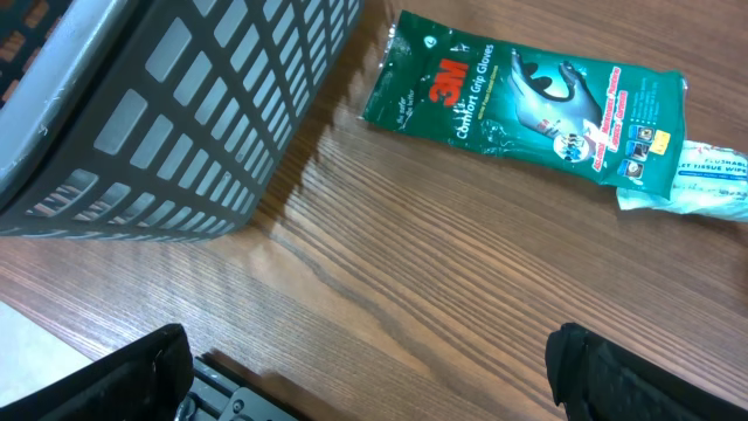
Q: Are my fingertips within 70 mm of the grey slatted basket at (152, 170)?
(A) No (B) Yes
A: A
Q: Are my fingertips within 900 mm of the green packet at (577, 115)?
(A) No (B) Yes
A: B
